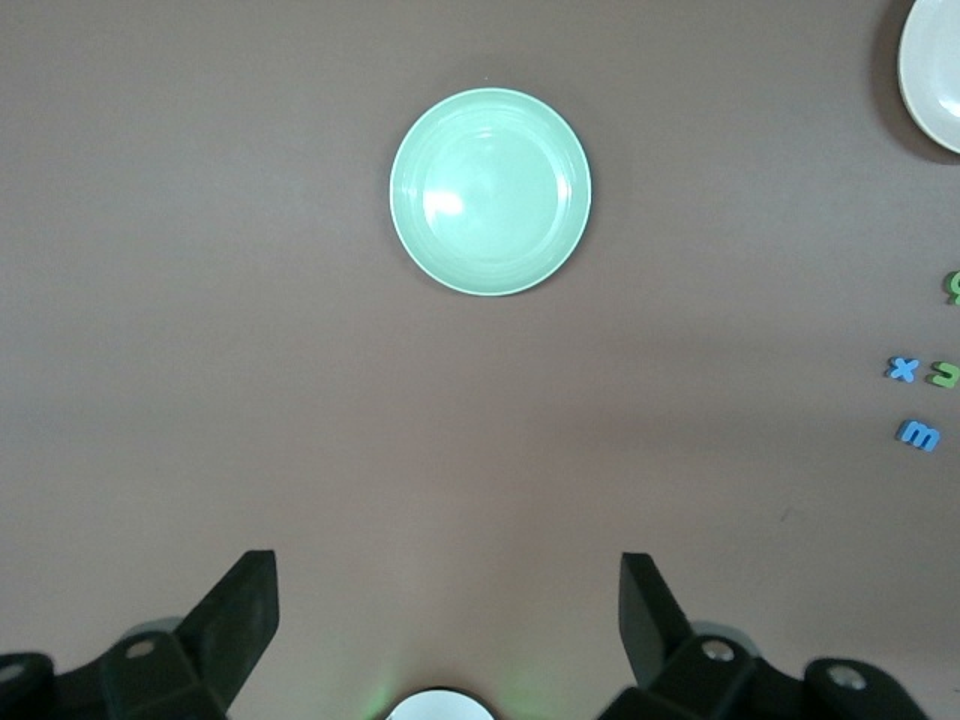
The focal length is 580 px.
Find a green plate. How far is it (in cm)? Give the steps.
Position in the image: (491, 173)
Edge pixels: (490, 89), (490, 294)
Size in the image = 294 - 89 = 205 px
True size ≈ 19.9 cm
Depth = focal length × true size / size in the image = 580 × 19.9 / 205 = 56.3 cm
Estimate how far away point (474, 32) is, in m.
0.571
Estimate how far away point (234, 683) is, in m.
0.124
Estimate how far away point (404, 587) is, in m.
0.688
